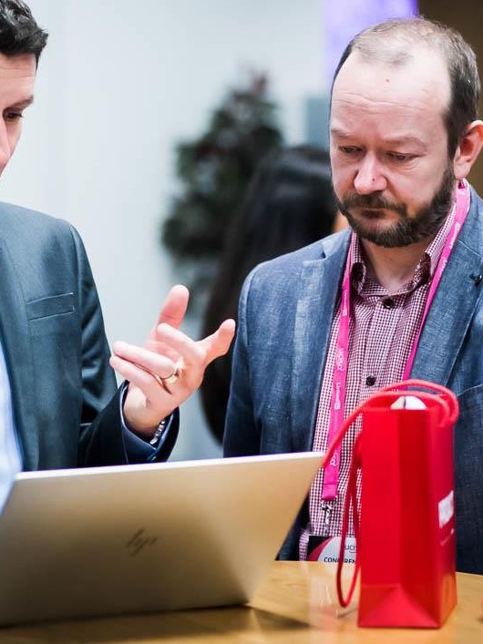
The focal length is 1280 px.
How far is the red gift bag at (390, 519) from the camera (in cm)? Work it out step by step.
Endpoints: (398, 382), (395, 628)
Physical size ~ 33.1 cm
Apparent size = sqrt((398 - 395)**2 + (628 - 382)**2) = 246 px
Distance = focal length * physical size / apparent size = 1280 * 33.1 / 246 = 172.2 cm
